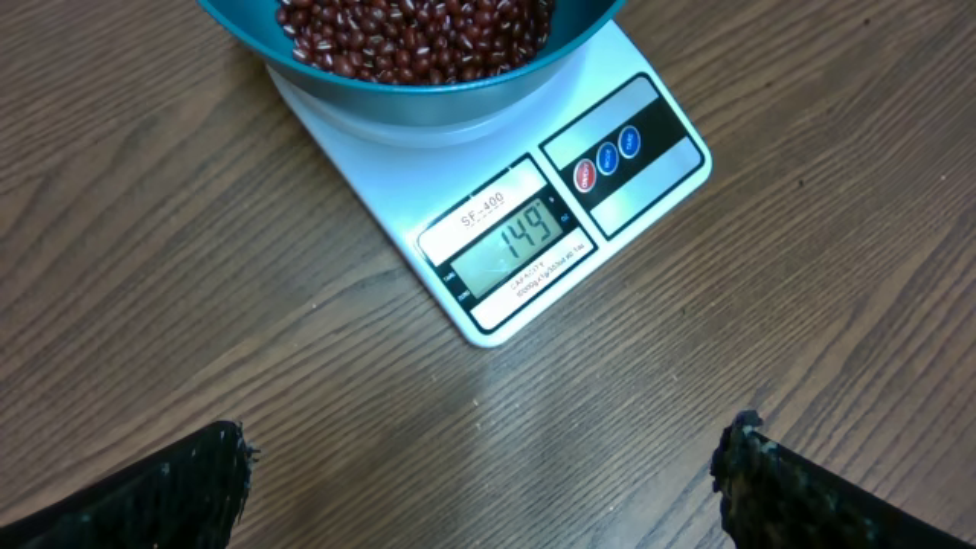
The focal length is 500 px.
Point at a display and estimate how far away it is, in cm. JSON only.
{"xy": [529, 229], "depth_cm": 22.8}
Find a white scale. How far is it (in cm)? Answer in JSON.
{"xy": [510, 197], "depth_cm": 22.7}
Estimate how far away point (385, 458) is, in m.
0.223
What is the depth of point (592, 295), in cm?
24.4
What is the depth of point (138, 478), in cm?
6.9
